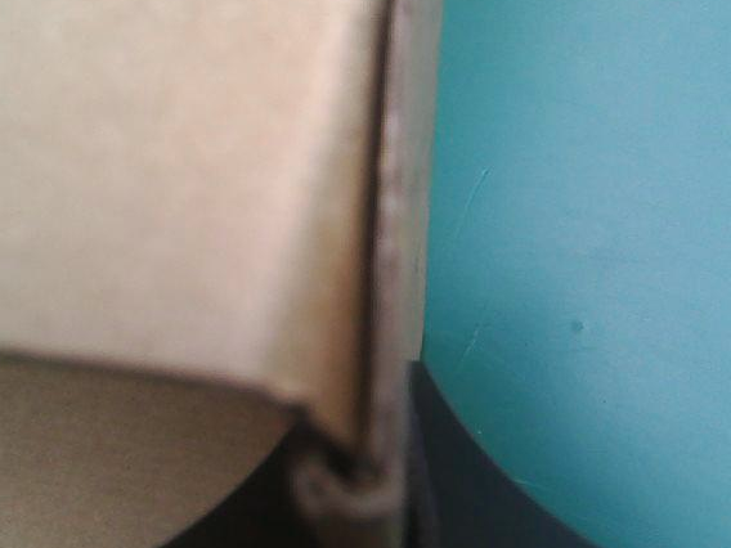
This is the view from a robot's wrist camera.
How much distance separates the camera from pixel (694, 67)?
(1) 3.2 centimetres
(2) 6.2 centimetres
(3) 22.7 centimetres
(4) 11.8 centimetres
(3)
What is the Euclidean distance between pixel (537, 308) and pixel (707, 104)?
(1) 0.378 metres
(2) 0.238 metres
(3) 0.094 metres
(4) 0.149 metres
(3)
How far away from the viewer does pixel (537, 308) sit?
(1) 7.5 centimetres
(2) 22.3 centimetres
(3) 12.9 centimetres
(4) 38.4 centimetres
(2)
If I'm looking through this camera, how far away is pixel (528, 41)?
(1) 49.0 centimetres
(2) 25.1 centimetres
(2)
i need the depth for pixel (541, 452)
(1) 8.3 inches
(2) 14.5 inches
(1)
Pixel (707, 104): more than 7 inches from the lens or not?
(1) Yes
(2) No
(1)
